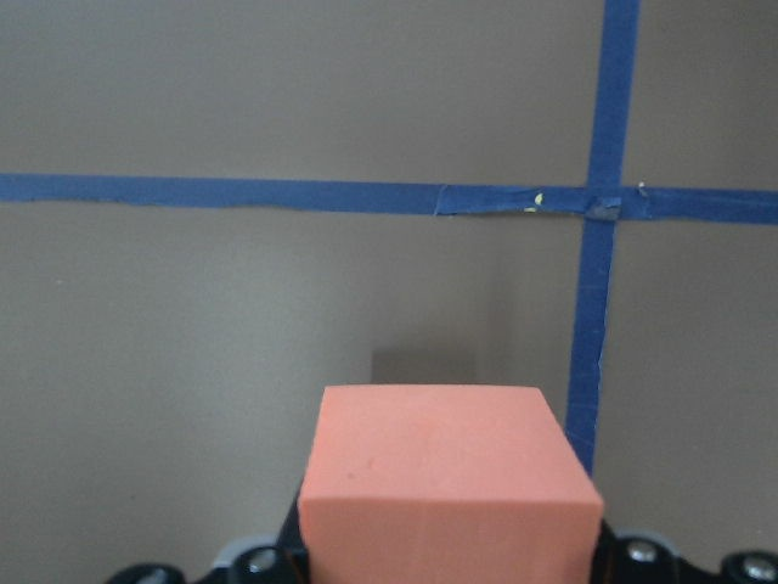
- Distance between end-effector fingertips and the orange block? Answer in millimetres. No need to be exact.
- 51 millimeters
